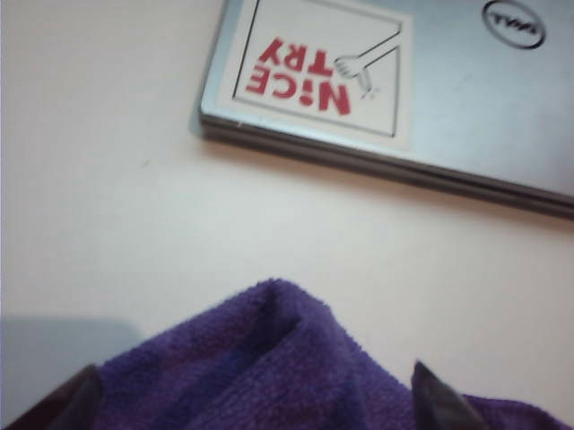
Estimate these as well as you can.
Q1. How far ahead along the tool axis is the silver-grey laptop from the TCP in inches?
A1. 5.8 inches

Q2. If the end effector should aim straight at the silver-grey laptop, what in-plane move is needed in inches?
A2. 3.4 inches right, 1.3 inches up

